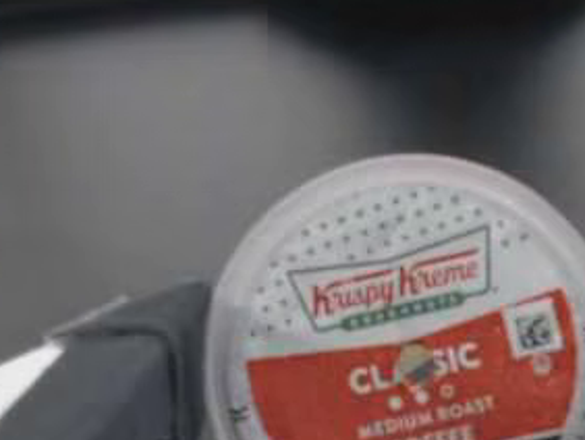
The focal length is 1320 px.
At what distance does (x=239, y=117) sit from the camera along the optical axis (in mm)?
568

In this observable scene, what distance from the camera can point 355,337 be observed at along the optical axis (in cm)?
11.9

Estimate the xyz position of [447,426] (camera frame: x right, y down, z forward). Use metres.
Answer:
(0.014, 0.019, 0.118)

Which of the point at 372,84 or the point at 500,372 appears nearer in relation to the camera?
the point at 500,372

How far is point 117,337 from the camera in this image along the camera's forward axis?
0.105 m

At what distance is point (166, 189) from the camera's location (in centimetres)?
53.7

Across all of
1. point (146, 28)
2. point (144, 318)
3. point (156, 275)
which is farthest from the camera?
point (146, 28)

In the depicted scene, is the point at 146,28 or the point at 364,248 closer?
the point at 364,248

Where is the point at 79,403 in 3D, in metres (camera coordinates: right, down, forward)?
(-0.014, 0.012, 0.089)

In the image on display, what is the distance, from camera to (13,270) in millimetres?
513

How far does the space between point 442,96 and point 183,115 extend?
4.39 inches

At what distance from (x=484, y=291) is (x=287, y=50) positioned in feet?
1.618

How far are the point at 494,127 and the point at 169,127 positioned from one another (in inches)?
5.47

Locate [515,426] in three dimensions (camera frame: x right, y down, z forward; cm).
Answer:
(2.0, 1.9, 11.7)

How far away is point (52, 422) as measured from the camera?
0.277ft

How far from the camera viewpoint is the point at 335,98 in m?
0.567

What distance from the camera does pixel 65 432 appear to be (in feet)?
0.270

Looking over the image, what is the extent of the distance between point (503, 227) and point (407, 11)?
0.505 m

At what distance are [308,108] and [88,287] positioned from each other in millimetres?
129

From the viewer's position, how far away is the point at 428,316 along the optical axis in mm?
118

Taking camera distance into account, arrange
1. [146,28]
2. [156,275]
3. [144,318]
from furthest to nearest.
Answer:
[146,28] > [156,275] > [144,318]

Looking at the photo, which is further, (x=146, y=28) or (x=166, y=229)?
(x=146, y=28)

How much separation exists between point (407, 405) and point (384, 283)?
0.037 feet
